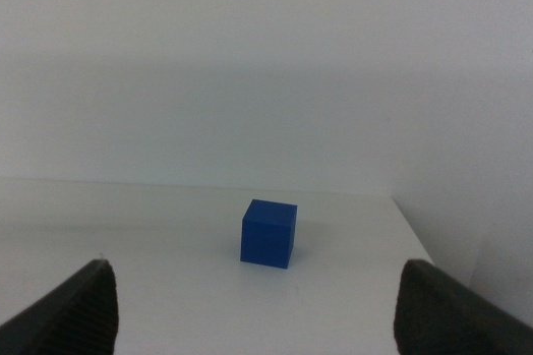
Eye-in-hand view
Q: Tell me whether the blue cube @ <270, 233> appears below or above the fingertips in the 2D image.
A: The blue cube @ <270, 233> appears above the fingertips in the 2D image.
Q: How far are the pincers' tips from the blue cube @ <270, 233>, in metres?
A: I estimate 0.345 m.
